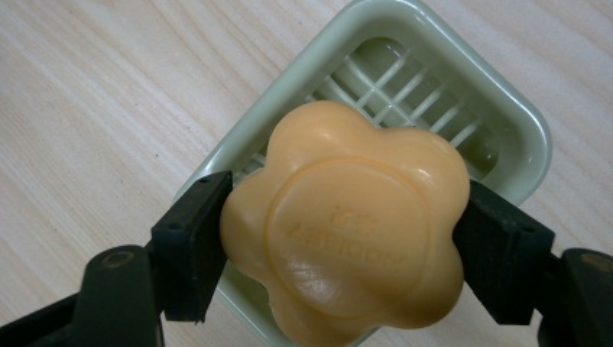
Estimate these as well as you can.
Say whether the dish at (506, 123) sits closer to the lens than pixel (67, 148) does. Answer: Yes.
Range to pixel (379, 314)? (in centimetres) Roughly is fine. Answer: 7 cm.
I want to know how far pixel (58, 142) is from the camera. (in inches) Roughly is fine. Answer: 6 in.
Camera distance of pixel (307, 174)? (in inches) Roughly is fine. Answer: 3 in.
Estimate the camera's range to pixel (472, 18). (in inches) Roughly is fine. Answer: 5 in.
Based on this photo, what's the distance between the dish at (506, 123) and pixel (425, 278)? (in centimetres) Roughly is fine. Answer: 6 cm.
